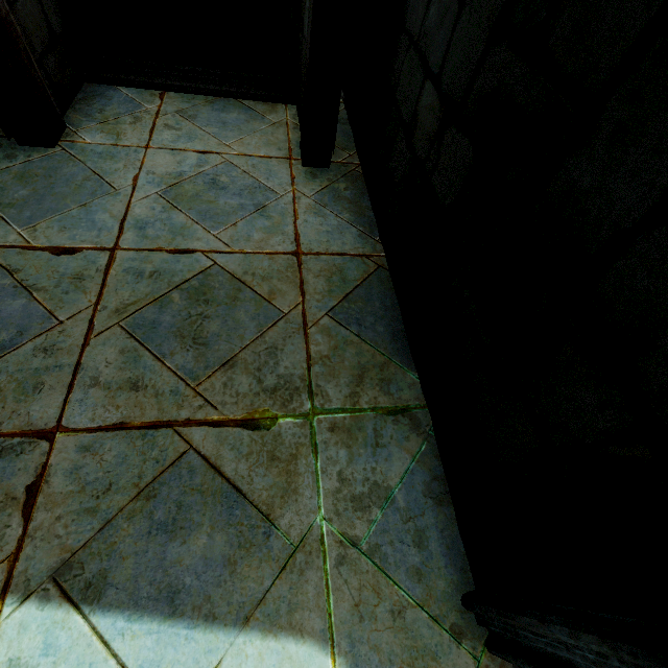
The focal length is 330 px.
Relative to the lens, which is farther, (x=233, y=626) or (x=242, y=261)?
(x=242, y=261)

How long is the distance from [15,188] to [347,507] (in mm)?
3056

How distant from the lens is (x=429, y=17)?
70.0 inches

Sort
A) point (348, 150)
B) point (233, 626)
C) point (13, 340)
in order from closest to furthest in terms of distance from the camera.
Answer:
point (233, 626) < point (13, 340) < point (348, 150)

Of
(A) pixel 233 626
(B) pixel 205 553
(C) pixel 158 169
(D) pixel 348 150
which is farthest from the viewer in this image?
(D) pixel 348 150

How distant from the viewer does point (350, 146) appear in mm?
3314

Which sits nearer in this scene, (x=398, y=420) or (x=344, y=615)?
(x=344, y=615)

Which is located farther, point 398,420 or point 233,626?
point 398,420

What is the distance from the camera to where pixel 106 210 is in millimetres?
2369

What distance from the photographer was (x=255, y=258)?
2332mm

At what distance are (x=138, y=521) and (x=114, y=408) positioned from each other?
0.55 m

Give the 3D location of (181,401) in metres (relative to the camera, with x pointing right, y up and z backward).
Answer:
(-0.79, -0.35, -1.73)

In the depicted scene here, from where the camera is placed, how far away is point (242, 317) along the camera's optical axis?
205 centimetres

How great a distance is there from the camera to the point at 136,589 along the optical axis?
1.31 m

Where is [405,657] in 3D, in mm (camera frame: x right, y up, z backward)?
(282, -1275, -1318)

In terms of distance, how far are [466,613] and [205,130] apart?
3.91 metres

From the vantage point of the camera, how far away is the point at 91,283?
203 cm

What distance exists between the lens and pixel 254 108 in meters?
3.44

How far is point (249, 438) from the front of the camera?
1677 millimetres

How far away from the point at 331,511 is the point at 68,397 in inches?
55.4

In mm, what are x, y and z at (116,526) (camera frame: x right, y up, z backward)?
(-916, -811, -1406)

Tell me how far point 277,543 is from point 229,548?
20 centimetres

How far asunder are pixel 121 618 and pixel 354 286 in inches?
78.7
